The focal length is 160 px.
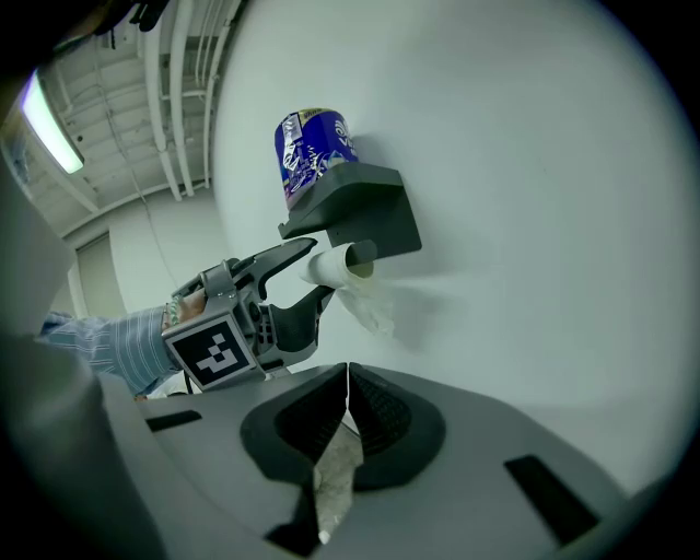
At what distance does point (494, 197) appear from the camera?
4.41 inches

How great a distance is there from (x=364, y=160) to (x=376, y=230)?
0.324ft

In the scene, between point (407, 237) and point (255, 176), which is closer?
point (407, 237)

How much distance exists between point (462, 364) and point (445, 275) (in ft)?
0.426

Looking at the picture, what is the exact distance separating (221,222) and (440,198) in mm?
2382

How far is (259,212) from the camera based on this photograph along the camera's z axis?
556 mm

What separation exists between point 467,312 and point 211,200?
2764mm

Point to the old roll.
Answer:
[338, 263]

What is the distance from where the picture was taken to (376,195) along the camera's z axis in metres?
0.183

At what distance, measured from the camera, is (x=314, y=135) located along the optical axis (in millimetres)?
138

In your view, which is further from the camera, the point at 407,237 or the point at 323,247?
the point at 323,247

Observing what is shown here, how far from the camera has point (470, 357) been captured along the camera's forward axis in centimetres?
17.5

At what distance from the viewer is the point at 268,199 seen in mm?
456

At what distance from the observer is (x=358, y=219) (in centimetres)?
23.6

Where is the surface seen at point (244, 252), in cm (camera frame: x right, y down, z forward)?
(-73.0, -19.8, 102.7)

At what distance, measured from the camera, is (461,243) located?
0.151 metres

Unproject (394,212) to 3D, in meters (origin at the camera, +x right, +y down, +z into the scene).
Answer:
(0.055, -0.084, 0.193)

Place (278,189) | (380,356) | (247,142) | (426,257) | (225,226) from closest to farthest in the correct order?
(426,257), (380,356), (278,189), (247,142), (225,226)
